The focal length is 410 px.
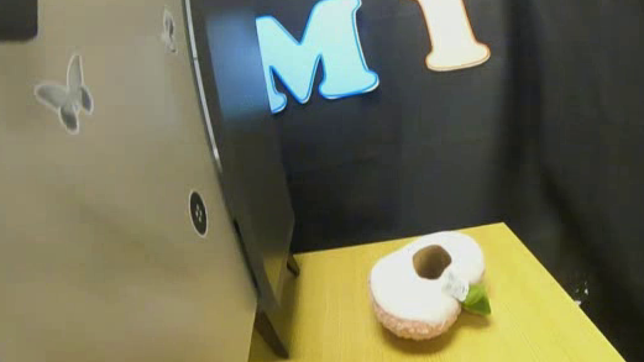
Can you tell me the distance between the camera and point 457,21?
0.878 meters

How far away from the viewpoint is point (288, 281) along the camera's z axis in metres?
0.717

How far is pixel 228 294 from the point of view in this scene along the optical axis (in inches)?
14.36

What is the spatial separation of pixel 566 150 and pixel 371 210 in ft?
1.653

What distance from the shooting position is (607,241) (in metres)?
0.701

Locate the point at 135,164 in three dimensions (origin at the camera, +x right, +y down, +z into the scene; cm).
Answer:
(-12.4, -1.5, 24.0)

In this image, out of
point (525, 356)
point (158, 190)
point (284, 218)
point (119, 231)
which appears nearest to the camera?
point (119, 231)

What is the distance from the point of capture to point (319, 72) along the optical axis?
923 millimetres

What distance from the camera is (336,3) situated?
0.911m

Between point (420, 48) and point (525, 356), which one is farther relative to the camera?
point (420, 48)

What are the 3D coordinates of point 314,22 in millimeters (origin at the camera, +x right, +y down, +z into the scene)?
(-32, -450, 919)

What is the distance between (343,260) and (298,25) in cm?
65.8

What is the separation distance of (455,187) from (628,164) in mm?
418

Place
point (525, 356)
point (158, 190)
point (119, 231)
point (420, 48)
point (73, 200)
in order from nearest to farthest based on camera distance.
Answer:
point (73, 200)
point (119, 231)
point (158, 190)
point (525, 356)
point (420, 48)

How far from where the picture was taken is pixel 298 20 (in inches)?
36.70

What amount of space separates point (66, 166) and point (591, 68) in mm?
927

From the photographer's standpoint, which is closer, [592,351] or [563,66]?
[592,351]

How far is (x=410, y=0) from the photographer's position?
2.935 feet

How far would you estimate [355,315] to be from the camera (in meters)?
0.579

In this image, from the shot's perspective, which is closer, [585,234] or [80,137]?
[80,137]

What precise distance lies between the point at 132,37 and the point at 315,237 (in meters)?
0.773

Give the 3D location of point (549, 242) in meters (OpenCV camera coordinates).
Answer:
(0.585, 0.172, 0.886)

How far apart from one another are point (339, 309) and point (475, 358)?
0.792 feet
